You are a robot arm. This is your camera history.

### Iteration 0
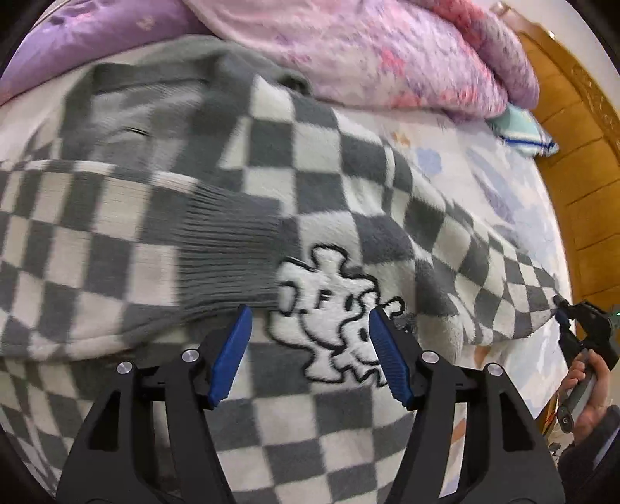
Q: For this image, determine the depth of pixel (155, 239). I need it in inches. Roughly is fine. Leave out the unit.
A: 5
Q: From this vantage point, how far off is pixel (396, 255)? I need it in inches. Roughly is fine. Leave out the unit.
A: 7
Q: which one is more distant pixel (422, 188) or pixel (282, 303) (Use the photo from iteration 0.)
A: pixel (422, 188)

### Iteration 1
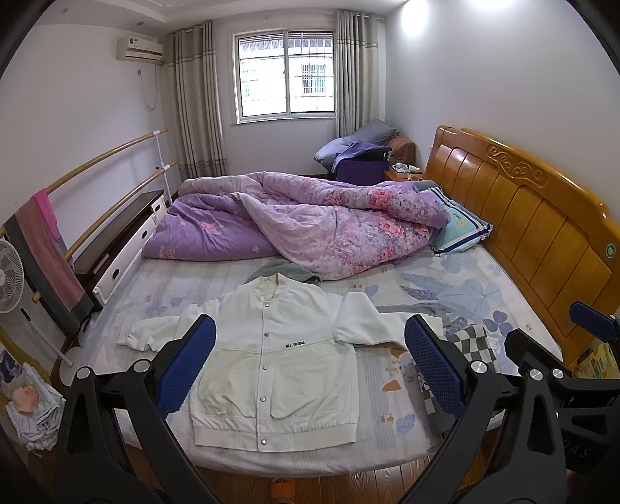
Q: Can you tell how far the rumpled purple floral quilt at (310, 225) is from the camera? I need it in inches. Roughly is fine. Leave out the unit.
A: 43
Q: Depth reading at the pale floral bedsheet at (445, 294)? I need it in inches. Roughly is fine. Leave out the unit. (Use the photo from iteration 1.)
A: 35
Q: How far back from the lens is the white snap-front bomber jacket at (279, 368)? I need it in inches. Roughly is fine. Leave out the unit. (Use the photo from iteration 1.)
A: 26
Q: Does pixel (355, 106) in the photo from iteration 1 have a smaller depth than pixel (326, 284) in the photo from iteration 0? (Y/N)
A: N
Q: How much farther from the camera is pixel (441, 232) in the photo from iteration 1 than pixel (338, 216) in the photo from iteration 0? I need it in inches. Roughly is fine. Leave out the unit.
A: 38
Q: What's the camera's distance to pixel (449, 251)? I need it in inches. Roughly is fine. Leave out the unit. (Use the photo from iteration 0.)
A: 8
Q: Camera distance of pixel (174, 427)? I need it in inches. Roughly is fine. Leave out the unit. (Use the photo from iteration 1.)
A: 18
